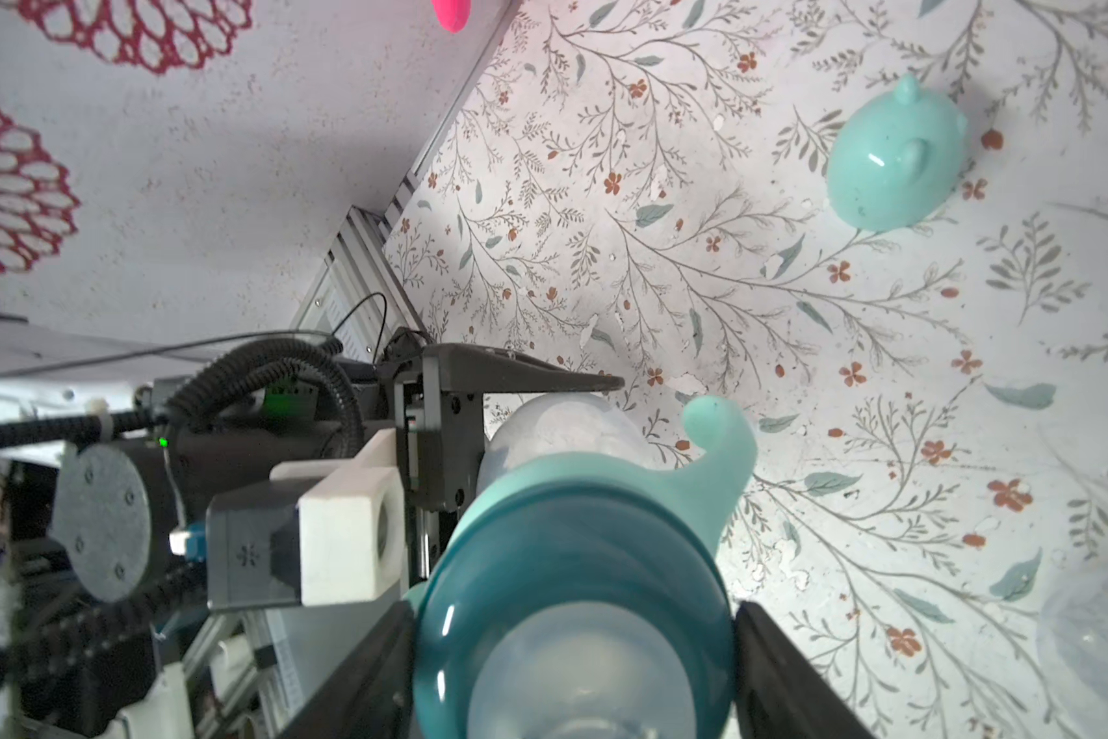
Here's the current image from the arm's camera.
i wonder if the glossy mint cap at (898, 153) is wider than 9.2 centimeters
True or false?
false
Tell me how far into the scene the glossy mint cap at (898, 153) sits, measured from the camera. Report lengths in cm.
23.0
